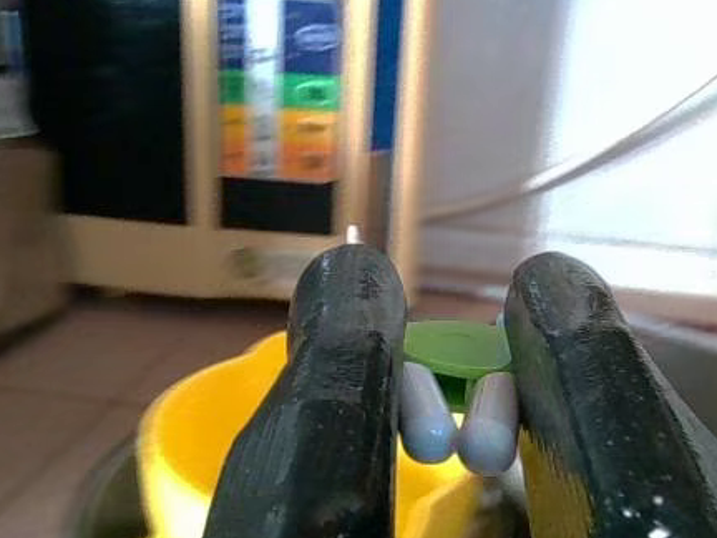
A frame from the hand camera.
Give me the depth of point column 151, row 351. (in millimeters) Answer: Point column 151, row 351 sits about 384 millimeters away.
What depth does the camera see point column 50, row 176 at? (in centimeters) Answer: Depth: 38.0 centimeters.
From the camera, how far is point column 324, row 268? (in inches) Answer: I'd say 3.9 inches.
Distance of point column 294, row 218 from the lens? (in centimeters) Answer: I'd say 38.8 centimeters.
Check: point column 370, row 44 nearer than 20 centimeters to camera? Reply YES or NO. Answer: NO
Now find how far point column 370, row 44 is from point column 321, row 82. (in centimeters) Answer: My estimate is 3.4 centimeters.
